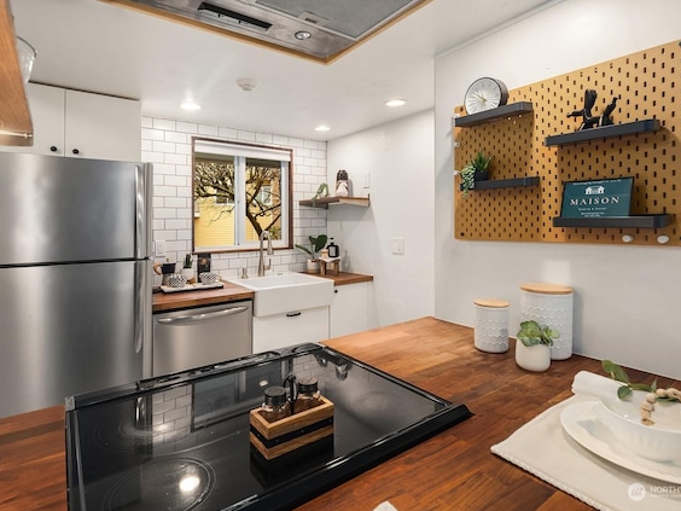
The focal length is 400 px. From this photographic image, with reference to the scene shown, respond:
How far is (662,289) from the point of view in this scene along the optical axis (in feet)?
4.05

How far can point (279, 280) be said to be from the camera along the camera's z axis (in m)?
3.47

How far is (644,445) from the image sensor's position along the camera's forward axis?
2.52ft

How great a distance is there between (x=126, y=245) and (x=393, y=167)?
1.97 meters

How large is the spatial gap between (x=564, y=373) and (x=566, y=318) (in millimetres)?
220

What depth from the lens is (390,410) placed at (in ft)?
3.23

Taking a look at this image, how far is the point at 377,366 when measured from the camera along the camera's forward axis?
1.29 metres

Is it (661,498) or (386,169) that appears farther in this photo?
(386,169)

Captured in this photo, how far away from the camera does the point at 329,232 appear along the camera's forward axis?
3893 millimetres

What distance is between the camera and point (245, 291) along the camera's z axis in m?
2.70

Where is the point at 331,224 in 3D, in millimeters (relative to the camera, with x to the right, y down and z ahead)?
(-89, -303, 3864)

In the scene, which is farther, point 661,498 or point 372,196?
point 372,196

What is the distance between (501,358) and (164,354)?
1899 mm

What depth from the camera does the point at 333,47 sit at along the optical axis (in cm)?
164

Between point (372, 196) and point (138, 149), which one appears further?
point (372, 196)

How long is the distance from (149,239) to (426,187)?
1.85 meters

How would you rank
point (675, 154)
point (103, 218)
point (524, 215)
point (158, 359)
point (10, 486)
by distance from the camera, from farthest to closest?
point (158, 359)
point (103, 218)
point (524, 215)
point (675, 154)
point (10, 486)

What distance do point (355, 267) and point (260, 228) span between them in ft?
3.06

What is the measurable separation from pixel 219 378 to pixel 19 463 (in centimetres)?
49

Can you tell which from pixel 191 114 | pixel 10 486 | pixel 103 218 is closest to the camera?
pixel 10 486

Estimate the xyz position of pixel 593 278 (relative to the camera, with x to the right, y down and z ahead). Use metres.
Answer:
(0.87, 0.08, 1.40)

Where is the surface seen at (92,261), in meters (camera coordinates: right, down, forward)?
(-1.24, 0.03, 1.98)

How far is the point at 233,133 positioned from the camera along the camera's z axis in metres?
3.32
